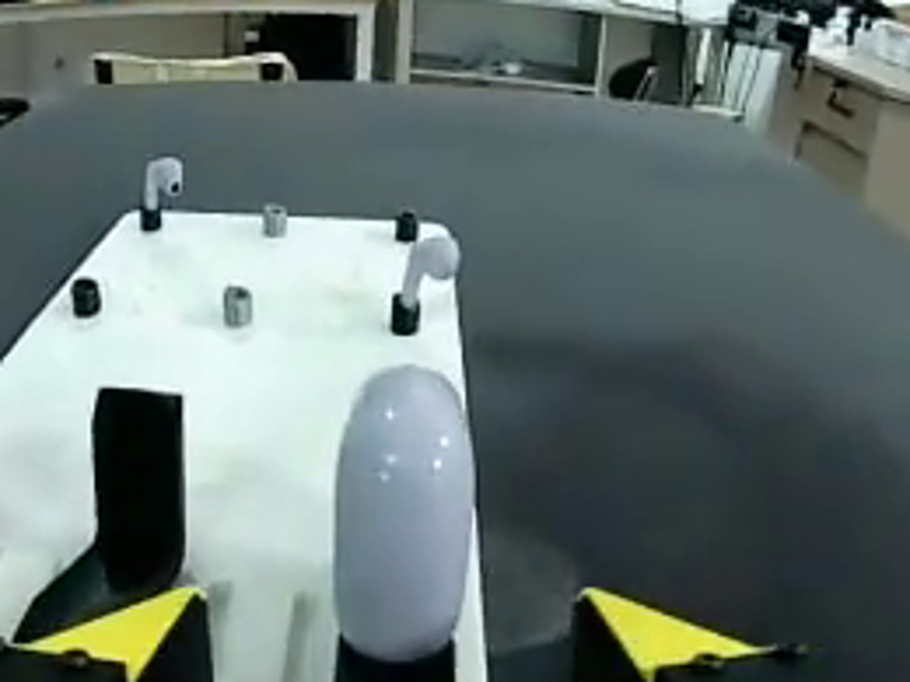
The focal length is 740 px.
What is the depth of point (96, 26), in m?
2.616
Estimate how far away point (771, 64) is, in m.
2.099
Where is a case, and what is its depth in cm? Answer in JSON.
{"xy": [404, 505], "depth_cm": 11.6}
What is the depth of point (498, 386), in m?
0.245
